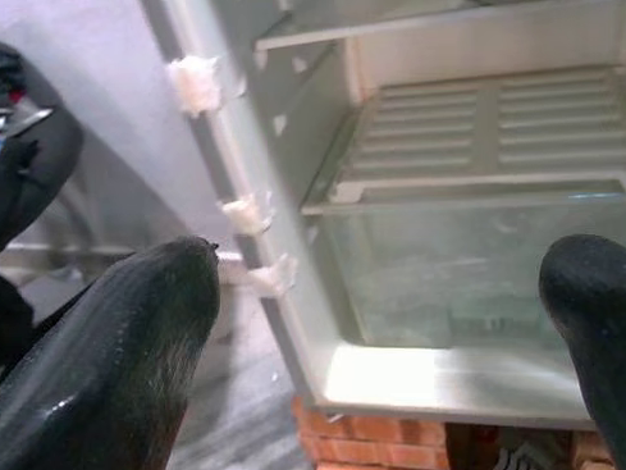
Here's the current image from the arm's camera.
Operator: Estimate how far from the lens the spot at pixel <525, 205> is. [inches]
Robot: 19.4 in.
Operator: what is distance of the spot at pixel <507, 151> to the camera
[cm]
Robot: 52.0 cm.
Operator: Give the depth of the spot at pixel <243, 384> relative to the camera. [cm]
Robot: 101.4 cm.
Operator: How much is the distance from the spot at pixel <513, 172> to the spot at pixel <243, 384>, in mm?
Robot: 709 mm.
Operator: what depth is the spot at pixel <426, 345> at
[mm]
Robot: 667 mm.
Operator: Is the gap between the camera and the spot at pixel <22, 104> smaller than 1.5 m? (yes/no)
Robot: Yes.
